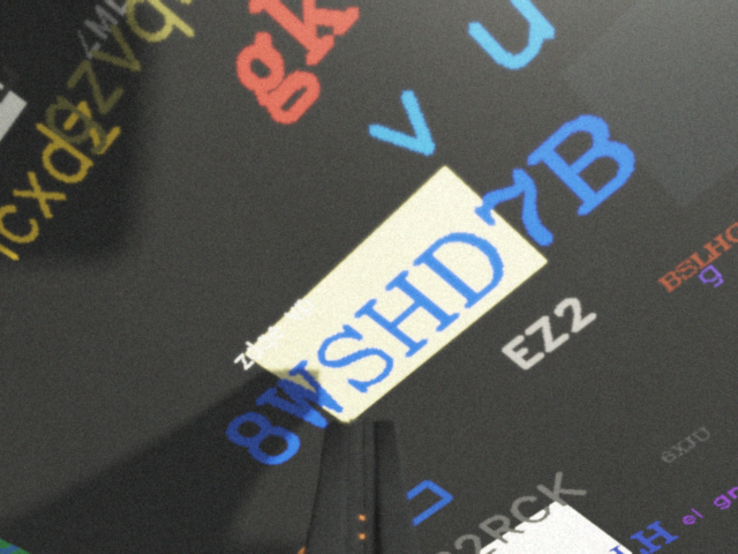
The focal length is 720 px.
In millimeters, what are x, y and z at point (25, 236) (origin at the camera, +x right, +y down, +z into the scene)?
(-73, -9, 150)

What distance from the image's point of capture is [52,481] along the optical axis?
7.39 inches

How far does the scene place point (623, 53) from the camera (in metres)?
0.135

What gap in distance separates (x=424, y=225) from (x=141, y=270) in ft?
0.205

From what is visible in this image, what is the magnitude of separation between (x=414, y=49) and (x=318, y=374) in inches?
3.12

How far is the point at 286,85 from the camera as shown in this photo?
5.34 inches

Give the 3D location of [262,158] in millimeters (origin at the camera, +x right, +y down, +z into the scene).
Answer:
(-21, -24, 143)

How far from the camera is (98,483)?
0.189m

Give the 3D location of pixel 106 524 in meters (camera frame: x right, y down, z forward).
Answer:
(-0.073, 0.069, 0.197)

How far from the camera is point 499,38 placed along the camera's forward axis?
0.435 feet

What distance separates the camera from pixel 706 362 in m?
0.175

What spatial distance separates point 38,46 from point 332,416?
10.5cm

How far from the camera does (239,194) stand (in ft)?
0.482

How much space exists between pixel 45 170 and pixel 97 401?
6.1 cm

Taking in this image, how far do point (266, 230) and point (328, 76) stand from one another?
35 millimetres

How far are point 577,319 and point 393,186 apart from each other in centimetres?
5.5

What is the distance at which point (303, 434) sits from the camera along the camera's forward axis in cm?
18.2

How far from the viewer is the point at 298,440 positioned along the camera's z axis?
18.3 centimetres
